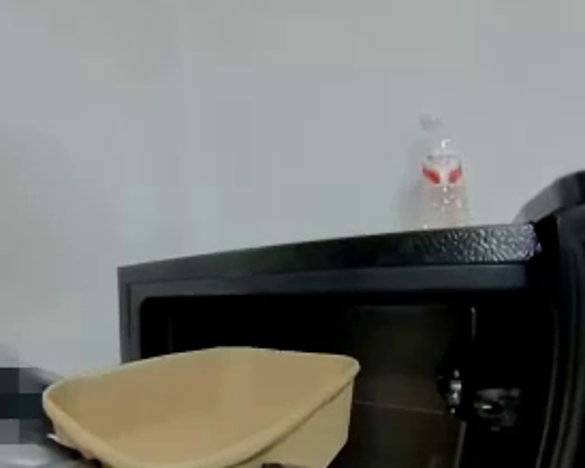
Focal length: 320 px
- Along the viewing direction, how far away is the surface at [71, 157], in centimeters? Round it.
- Around 58 centimetres.
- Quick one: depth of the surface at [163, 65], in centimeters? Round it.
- Around 77 centimetres.
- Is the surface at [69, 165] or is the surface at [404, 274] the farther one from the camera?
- The surface at [69, 165].
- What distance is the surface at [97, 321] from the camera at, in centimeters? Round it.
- Around 56 centimetres.
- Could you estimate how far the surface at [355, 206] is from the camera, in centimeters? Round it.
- Around 57 centimetres.
